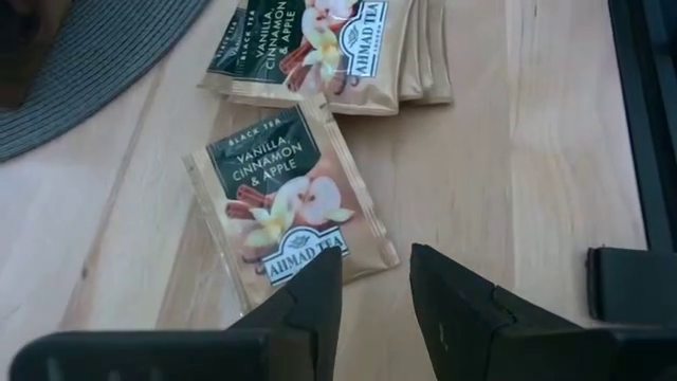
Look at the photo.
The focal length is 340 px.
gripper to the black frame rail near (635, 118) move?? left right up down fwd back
Right 11cm / up 4cm / forward 4cm
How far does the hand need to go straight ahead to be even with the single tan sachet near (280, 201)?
About 4cm
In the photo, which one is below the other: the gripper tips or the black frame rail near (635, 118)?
The gripper tips
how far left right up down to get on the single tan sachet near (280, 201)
Left 4cm / up 0cm
